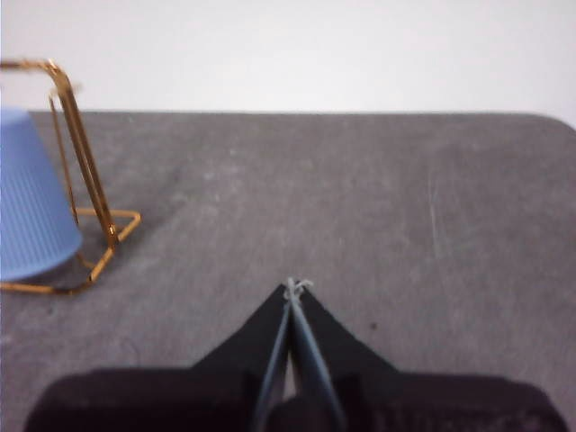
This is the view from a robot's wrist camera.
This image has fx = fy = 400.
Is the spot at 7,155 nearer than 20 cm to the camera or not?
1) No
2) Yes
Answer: 1
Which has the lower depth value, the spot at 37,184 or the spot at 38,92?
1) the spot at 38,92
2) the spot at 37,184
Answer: 2
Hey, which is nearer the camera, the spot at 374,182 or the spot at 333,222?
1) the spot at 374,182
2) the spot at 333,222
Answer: 2
